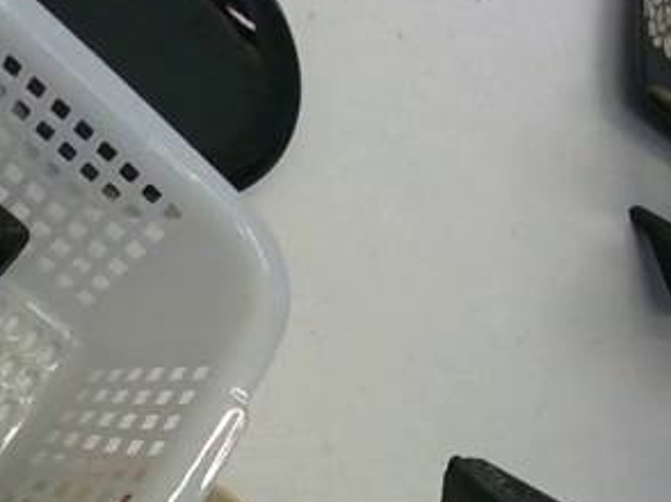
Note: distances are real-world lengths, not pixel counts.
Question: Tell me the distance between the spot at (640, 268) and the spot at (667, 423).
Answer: around 9.6 cm

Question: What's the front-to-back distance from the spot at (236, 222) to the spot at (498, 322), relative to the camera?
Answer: around 20.0 cm

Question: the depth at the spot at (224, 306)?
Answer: around 30.4 cm

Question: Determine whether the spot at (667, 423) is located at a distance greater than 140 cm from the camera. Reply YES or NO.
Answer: NO

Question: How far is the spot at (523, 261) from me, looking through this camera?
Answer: around 52.8 cm

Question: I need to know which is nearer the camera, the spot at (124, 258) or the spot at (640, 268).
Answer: the spot at (124, 258)

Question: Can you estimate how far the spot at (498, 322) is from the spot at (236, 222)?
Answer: around 23.9 cm

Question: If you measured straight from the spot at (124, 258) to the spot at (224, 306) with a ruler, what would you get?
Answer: around 5.0 cm

